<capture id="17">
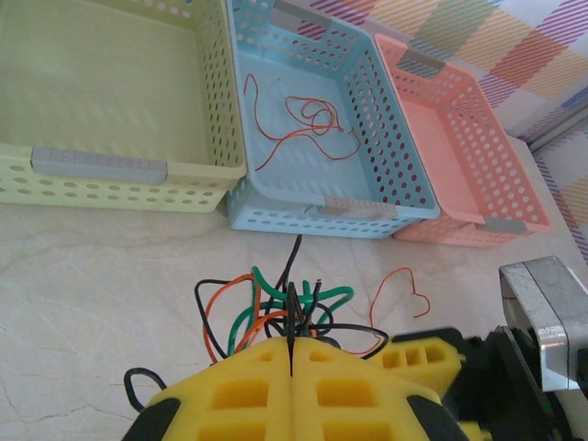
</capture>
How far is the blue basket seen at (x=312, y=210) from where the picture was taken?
312 millimetres

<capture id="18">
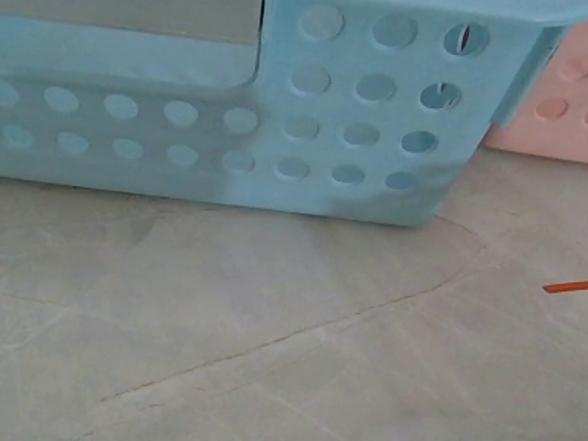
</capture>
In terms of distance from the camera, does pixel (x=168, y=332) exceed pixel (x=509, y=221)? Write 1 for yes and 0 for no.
0

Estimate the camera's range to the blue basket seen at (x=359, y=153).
155 millimetres

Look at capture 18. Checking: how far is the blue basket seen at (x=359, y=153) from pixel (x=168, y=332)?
67 millimetres

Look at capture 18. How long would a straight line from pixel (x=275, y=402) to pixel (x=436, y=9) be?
93 millimetres

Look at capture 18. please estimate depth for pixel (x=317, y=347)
155 millimetres

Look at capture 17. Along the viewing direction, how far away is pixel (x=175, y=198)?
304 millimetres

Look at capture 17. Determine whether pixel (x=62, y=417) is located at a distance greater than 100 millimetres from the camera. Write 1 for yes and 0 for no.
1

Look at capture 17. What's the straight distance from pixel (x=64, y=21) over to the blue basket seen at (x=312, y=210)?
330 millimetres

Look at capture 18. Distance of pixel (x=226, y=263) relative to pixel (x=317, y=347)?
35 millimetres

